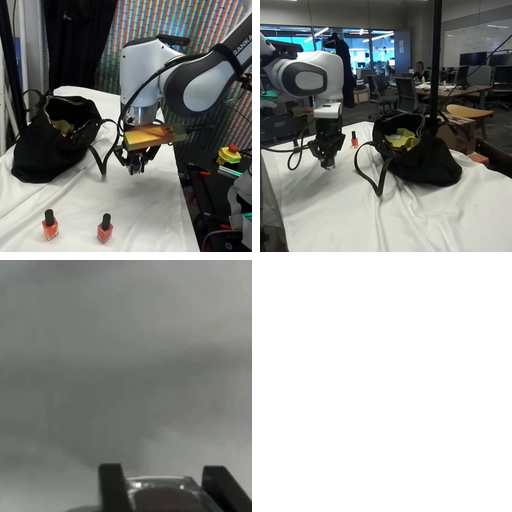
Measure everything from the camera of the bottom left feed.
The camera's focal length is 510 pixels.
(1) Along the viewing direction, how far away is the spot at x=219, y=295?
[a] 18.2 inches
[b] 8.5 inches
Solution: b
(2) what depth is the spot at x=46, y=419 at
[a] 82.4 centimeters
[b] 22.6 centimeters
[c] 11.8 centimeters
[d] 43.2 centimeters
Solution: b
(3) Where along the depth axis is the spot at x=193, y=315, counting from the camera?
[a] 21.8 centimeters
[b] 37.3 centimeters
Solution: a
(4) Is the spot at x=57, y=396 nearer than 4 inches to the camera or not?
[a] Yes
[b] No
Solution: b
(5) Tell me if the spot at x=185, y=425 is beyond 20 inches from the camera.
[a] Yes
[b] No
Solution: b
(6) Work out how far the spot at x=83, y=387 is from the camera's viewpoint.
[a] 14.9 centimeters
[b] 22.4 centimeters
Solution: b
